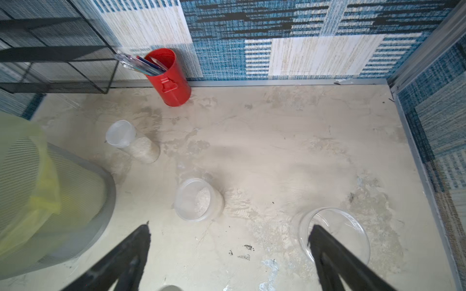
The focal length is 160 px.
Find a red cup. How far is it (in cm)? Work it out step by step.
Pixel: (170, 84)
Opposite edges: (152, 84), (182, 71)
Size in pixels = √((182 − 152)² + (84 − 71)²) = 33 px
True size ≈ 8.4 cm
Distance from the camera = focal length × true size ÷ size in pixels = 160 × 8.4 ÷ 33 = 40.7 cm
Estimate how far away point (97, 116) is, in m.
0.526
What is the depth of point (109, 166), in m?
0.449
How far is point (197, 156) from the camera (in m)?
0.429
